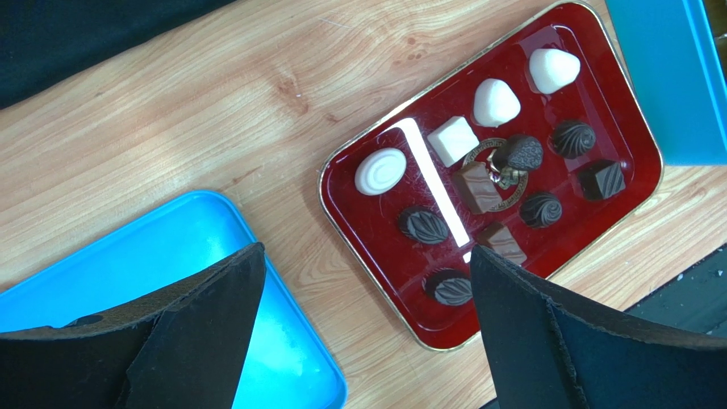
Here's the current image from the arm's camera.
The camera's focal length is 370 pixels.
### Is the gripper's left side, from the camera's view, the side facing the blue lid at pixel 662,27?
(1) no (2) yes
1

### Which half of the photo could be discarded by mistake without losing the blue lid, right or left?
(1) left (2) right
1

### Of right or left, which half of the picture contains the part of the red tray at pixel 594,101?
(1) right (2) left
1

